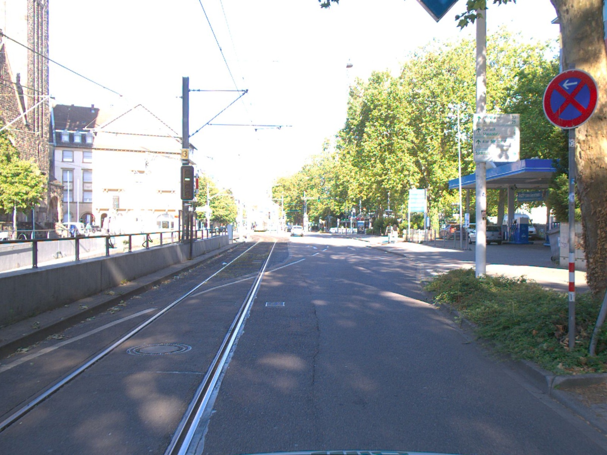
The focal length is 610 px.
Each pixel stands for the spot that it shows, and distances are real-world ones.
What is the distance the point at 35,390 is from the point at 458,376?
4246 mm

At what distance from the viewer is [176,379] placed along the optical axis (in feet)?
20.5

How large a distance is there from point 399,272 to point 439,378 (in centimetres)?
1513

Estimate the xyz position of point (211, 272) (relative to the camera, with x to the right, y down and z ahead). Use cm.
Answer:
(-309, 143, 2065)

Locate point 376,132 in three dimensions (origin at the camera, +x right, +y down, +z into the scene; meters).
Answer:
(7.72, -9.46, 64.01)

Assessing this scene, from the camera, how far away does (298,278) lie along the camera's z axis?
18797 millimetres

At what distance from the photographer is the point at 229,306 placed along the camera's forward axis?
1204 cm

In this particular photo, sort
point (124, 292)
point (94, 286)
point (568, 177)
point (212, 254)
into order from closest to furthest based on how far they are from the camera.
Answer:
1. point (94, 286)
2. point (124, 292)
3. point (568, 177)
4. point (212, 254)

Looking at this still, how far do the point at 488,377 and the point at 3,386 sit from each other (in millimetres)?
4903

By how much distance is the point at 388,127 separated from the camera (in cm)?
6926

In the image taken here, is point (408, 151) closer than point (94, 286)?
No

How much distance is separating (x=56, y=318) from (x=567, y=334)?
288 inches

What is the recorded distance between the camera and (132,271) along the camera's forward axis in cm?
1524

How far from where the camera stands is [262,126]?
24.8m

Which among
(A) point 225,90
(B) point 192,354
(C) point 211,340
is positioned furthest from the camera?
(A) point 225,90

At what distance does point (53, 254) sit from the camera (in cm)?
3160

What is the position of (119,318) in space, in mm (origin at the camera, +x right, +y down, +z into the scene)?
(-3077, 1461, 10417)

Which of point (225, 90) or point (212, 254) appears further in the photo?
point (212, 254)

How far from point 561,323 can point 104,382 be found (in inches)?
196

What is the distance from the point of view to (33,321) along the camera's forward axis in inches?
359

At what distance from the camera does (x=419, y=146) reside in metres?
65.1

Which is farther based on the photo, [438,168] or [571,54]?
[438,168]

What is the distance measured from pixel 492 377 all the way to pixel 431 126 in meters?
63.9
